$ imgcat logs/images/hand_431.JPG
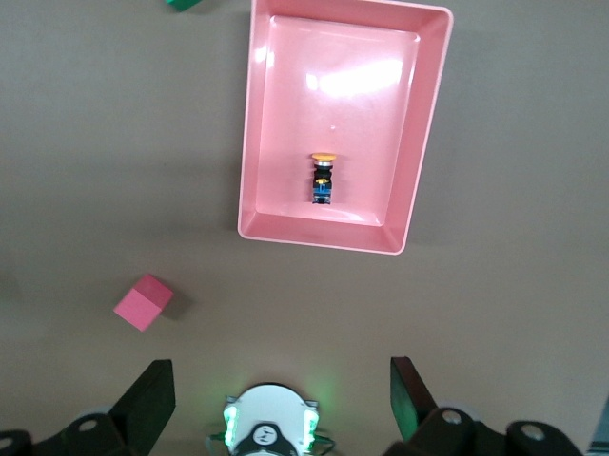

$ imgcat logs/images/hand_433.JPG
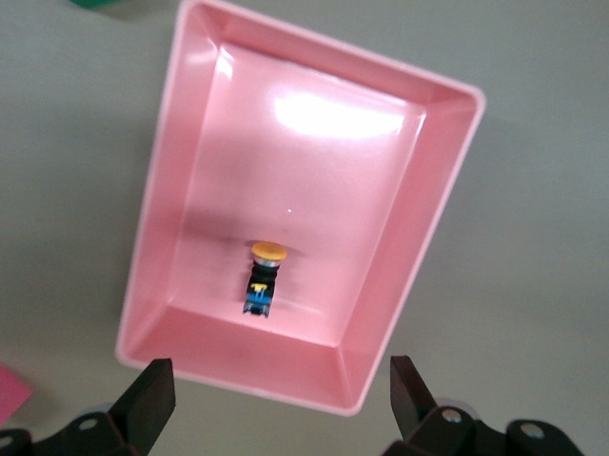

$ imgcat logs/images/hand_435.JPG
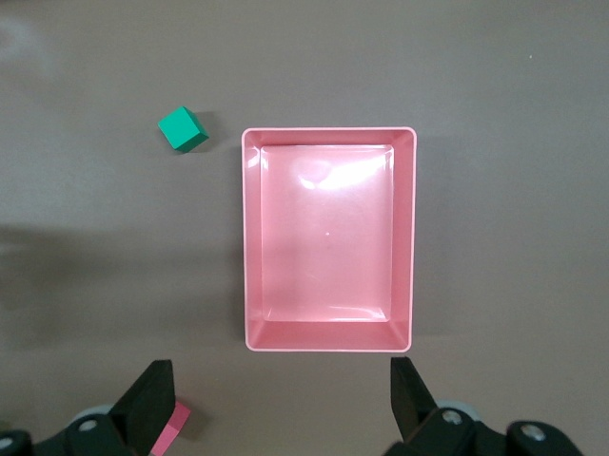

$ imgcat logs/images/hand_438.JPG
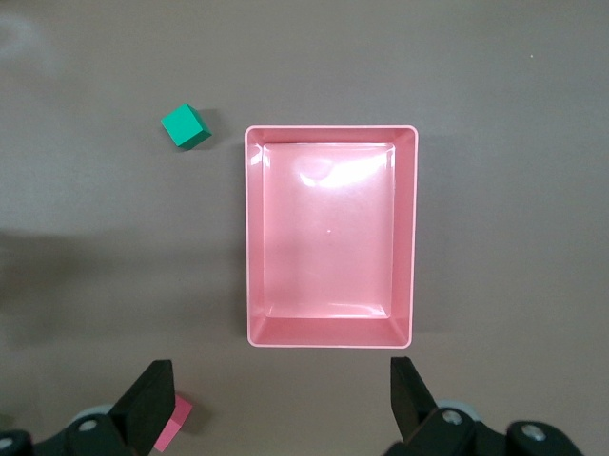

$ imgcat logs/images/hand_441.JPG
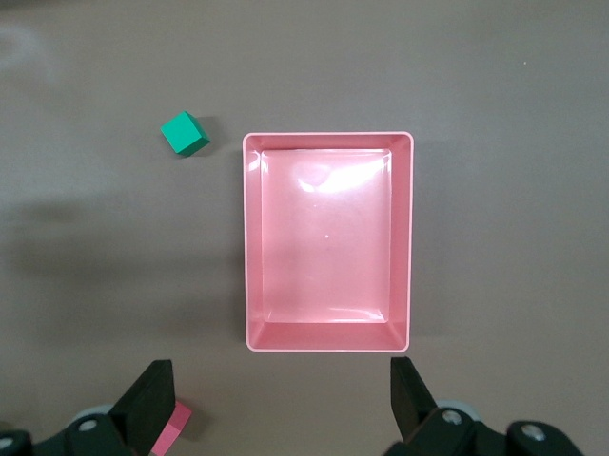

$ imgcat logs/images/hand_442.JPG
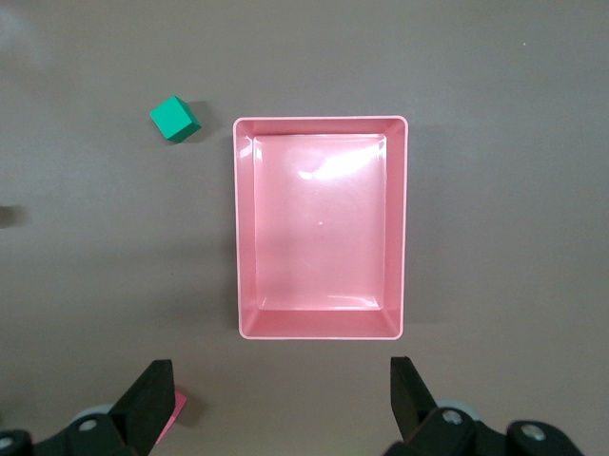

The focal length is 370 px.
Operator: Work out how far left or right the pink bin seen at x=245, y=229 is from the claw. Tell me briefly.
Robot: Estimate: 8.0 cm left.
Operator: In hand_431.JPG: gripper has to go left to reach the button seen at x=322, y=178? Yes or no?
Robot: no
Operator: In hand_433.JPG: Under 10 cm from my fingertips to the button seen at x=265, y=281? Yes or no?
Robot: no
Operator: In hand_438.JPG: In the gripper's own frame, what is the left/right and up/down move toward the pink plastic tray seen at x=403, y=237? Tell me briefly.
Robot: Move the gripper 16.3 cm right and 0.2 cm up.
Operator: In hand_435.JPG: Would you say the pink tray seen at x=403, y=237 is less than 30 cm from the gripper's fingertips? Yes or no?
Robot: no
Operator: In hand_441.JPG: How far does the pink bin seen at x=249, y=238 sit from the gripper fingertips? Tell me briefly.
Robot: Something like 40.6 cm.
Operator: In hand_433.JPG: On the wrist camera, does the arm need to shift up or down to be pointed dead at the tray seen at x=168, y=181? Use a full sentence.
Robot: Shift up, then it points at the tray seen at x=168, y=181.
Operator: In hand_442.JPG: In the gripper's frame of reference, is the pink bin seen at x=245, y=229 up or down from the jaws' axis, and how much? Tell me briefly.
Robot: Should be 1.3 cm up.
